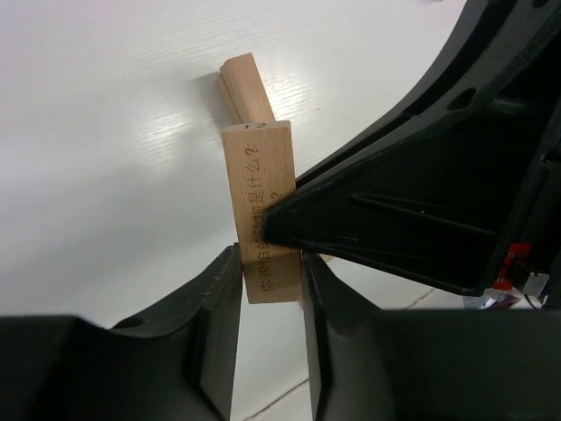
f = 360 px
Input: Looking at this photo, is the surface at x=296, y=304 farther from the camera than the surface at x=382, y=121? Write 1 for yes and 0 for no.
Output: 1
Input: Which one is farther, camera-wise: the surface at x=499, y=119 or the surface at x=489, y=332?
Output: The surface at x=499, y=119
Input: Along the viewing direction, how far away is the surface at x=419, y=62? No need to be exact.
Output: Around 48 cm
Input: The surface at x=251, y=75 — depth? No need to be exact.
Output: Around 32 cm
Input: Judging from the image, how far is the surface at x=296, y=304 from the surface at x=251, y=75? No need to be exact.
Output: Around 27 cm
